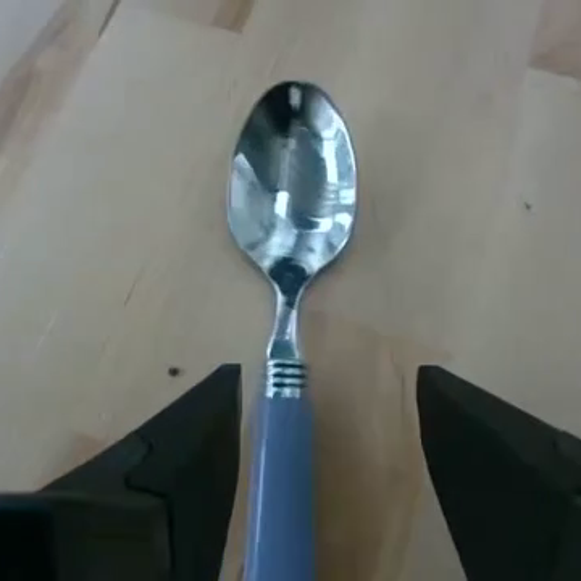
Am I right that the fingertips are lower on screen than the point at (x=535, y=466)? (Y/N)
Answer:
N.
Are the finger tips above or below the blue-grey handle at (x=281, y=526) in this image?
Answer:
In the image, the finger tips are above the blue-grey handle at (x=281, y=526).
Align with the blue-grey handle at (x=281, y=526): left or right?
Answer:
Left, I think.
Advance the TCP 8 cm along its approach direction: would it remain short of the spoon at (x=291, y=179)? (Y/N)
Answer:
N
